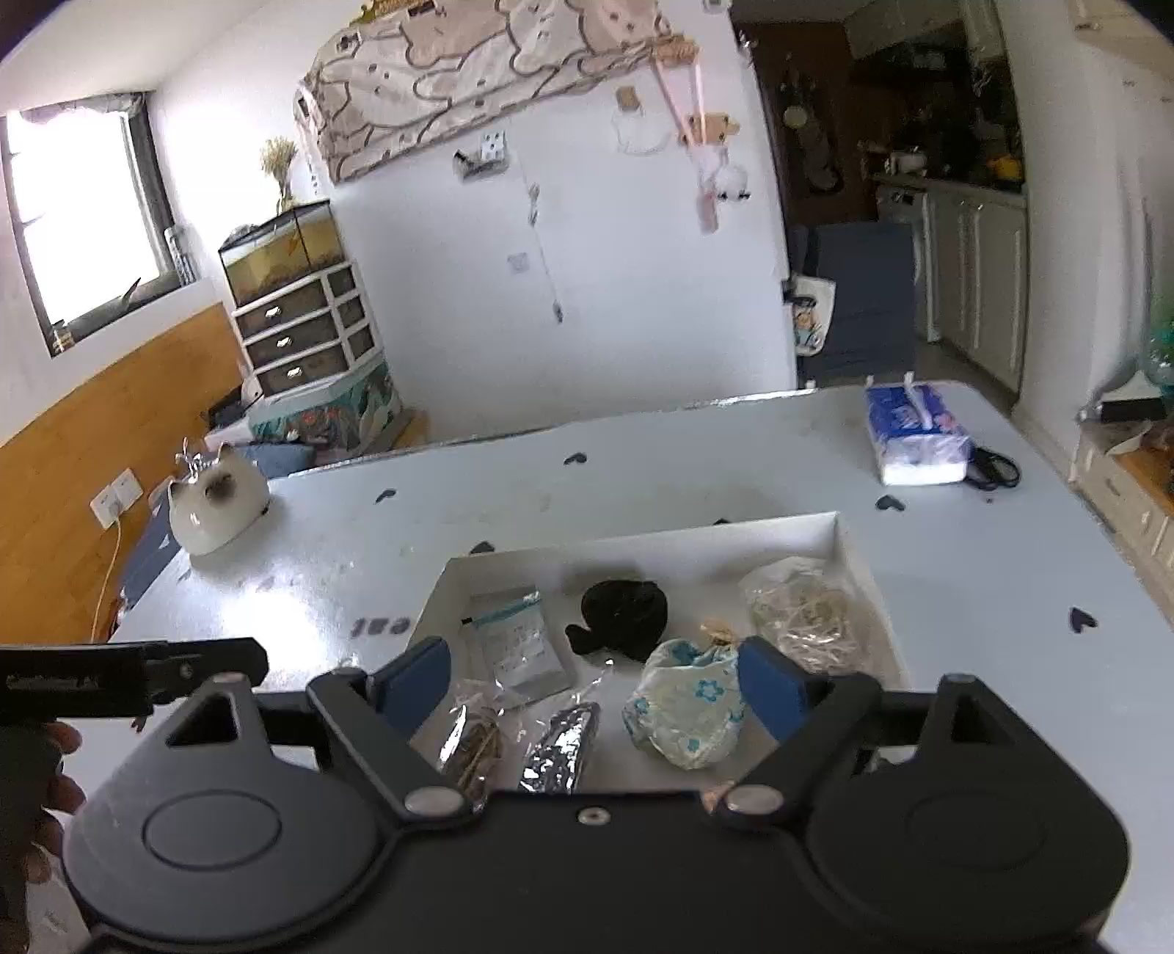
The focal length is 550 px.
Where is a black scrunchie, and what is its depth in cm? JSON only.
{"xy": [625, 614], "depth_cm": 37.4}
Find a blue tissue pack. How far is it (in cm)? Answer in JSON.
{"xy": [919, 442], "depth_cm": 43.8}
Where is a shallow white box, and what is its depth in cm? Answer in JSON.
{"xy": [698, 568], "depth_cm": 42.2}
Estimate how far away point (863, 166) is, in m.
2.626
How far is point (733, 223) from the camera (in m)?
1.214
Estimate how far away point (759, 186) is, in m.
1.145
